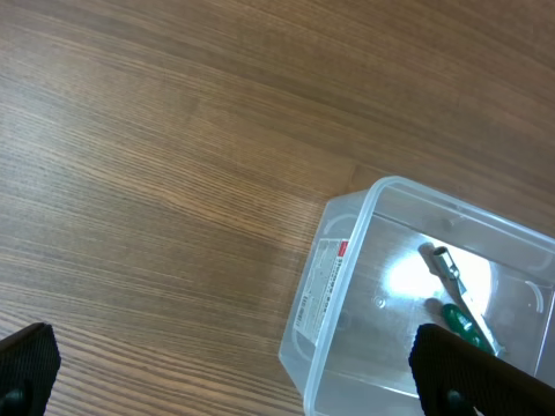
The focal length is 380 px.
- whats the distance to the container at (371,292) from the gripper fingers
I need it in inches. Digits only.
= 12.1
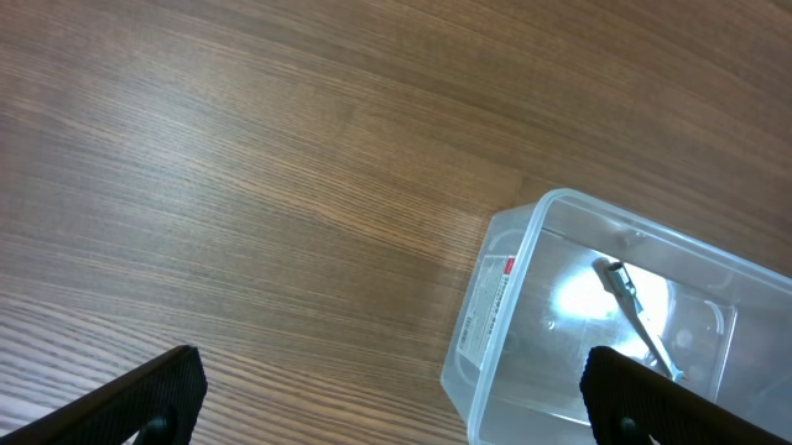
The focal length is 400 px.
- whats the distance to the container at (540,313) from the gripper fingers
I need it in inches. Digits only.
= 12.1
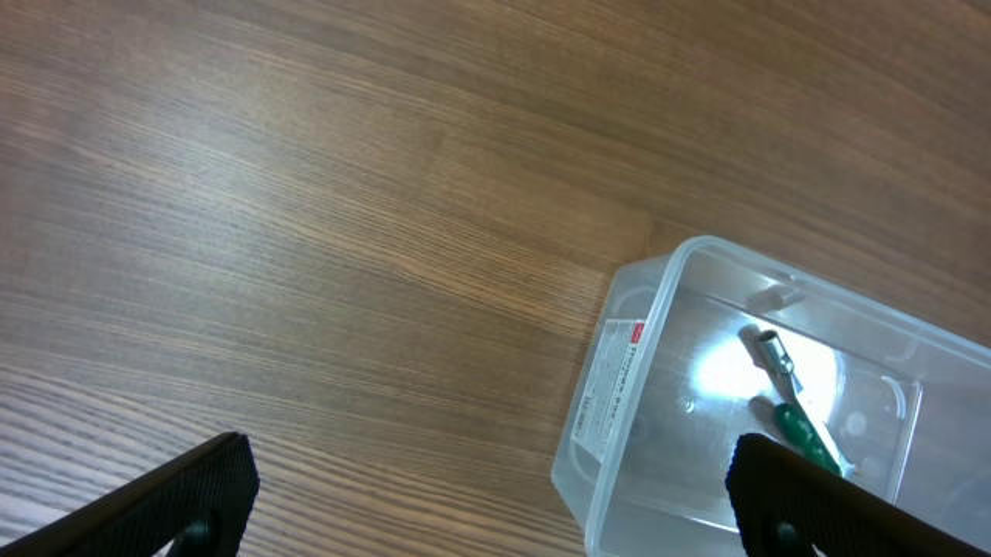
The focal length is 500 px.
- whats the distance to the container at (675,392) from the gripper fingers
I need it in inches. Digits only.
= 12.1
